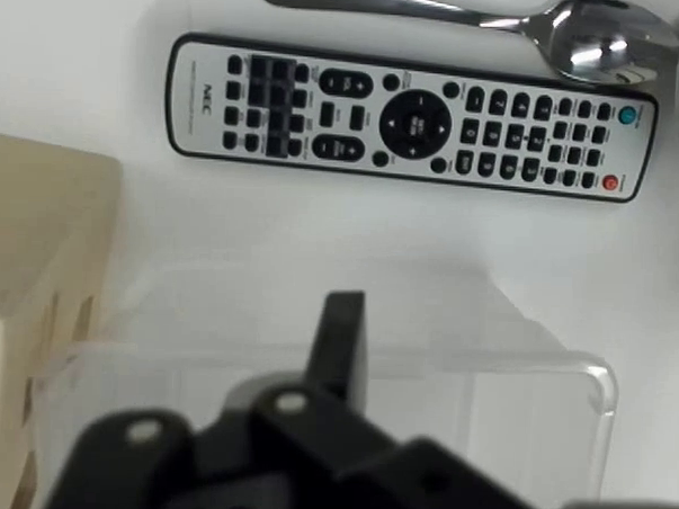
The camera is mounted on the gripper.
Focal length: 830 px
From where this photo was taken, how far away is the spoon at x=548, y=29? approx. 340 millimeters
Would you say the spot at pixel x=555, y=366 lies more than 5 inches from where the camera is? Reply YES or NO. YES
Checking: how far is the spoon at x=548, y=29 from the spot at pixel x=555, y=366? approx. 146 millimeters
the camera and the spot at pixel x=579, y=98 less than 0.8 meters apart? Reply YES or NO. YES
